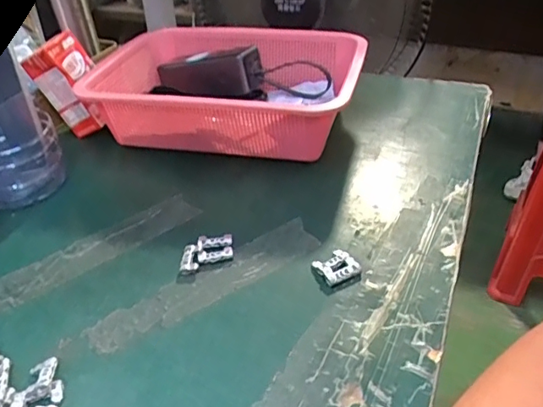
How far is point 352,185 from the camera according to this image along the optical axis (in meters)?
0.516

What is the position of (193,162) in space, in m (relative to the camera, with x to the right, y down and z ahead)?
(-0.086, -0.045, 0.565)

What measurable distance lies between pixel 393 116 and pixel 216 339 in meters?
0.376

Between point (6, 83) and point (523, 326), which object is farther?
point (523, 326)

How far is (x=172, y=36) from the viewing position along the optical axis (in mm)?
678

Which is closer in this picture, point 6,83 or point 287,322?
point 287,322

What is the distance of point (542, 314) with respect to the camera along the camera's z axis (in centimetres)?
136.9

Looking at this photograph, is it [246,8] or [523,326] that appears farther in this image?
[523,326]

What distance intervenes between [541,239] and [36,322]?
4.013ft

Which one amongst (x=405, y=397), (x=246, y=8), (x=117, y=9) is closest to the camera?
(x=405, y=397)

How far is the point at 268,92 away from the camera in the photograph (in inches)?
24.42

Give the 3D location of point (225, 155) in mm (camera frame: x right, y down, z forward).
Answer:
(-50, -52, 560)

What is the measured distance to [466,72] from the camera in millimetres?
2211

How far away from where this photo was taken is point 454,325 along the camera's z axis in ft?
4.189

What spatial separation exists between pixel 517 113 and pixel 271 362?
2.245 meters

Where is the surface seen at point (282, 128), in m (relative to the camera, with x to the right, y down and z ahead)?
(0.011, -0.074, 0.506)

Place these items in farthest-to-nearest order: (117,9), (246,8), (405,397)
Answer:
(117,9)
(246,8)
(405,397)

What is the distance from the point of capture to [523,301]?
1353mm

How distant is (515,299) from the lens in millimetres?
1346

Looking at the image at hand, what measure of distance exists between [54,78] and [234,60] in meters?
0.204

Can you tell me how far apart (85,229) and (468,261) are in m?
1.230

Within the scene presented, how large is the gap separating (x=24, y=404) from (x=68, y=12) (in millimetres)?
509

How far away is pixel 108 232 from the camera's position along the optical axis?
0.479 meters
